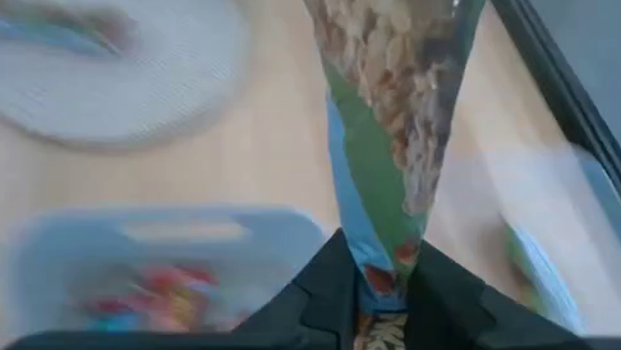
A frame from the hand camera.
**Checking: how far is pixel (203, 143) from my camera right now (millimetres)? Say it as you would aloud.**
Three hundred two millimetres

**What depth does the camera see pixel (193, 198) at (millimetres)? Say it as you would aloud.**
Two hundred eighty millimetres

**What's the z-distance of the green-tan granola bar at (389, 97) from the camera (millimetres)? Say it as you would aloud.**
Sixty-eight millimetres

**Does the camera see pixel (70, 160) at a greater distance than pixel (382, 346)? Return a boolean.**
True

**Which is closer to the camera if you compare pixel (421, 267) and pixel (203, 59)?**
Pixel (421, 267)

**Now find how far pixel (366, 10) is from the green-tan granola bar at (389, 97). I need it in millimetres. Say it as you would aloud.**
Fourteen millimetres

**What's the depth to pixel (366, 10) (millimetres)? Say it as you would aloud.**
Sixty-five millimetres

